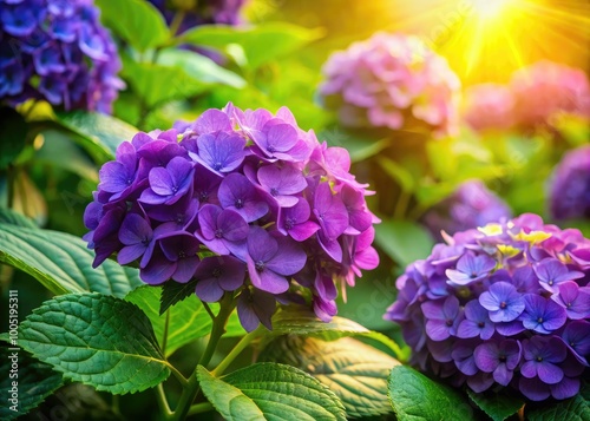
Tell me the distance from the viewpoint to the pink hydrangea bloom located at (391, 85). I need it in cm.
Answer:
105.3cm.
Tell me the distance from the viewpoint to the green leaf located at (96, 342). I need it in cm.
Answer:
60.4cm.
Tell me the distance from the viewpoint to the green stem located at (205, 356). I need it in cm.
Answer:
64.3cm.
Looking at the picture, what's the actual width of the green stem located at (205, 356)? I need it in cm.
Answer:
0.6cm.
